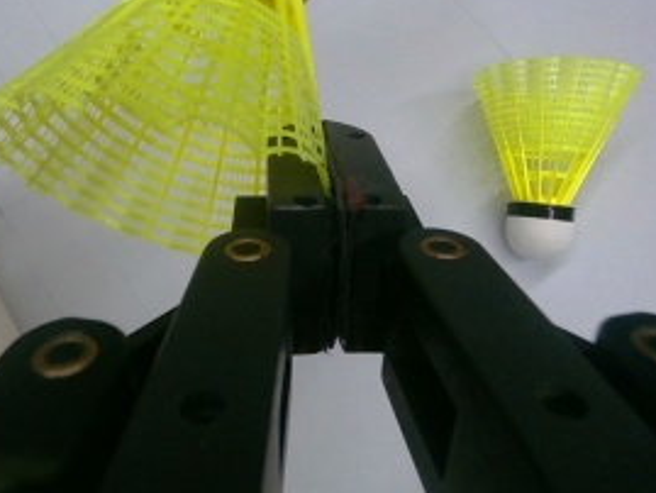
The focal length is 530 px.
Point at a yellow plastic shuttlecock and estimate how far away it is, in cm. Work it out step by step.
Pixel: (554, 98)
Opposite edges: (558, 57), (558, 255)
Size in pixels = 255 - 57 = 198 px
Real size ~ 7.9 cm
Distance from the camera = focal length * real size / size in pixels = 530 * 7.9 / 198 = 21.1 cm
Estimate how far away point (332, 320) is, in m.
0.091
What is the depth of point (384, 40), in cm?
26.4
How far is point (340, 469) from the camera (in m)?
0.210
